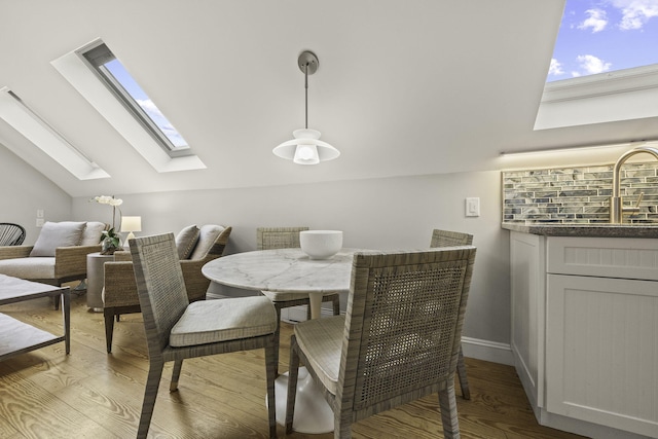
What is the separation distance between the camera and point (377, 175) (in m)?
2.34

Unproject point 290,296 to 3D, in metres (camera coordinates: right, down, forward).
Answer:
(-0.23, 0.47, 1.83)

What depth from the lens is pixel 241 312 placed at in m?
1.39

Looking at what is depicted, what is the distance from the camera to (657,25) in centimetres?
150

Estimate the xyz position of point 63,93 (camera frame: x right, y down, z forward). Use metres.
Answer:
(-2.38, -1.13, 2.70)

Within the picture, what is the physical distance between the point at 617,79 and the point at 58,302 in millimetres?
4766

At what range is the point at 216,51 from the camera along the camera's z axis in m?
1.95

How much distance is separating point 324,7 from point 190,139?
1.67 metres

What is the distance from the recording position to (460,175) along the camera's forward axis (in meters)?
2.05

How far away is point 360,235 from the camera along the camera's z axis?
241 cm

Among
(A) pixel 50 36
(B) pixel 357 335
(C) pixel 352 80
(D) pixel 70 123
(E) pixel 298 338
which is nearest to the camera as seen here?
(B) pixel 357 335

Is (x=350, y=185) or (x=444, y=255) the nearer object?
(x=444, y=255)

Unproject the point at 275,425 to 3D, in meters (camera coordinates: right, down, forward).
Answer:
(-0.23, 0.86, 1.25)

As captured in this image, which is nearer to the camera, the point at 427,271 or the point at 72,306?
the point at 427,271

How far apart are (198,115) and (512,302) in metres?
2.62

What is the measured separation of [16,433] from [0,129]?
389cm

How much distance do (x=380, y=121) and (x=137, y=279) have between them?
1.65m

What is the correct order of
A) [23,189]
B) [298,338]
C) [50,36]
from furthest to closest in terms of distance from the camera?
[23,189], [50,36], [298,338]

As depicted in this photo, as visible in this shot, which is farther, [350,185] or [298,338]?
[350,185]

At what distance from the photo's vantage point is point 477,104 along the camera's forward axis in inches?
68.4

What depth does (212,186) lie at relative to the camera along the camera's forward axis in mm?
3141

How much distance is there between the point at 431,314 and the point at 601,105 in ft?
5.35

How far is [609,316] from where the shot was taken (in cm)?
116
